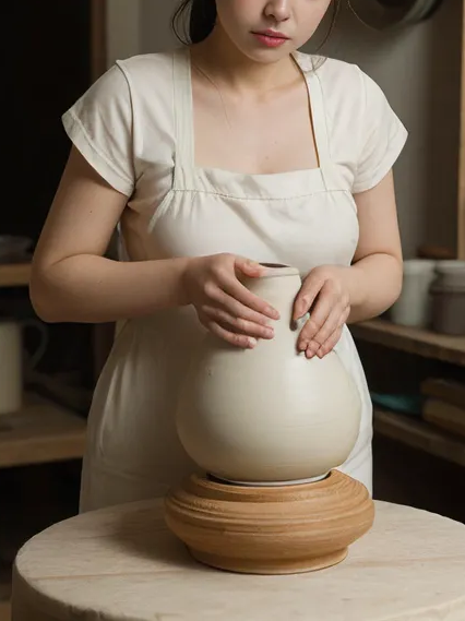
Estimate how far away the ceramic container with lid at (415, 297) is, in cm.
243.8
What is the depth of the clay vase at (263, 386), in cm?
126.3
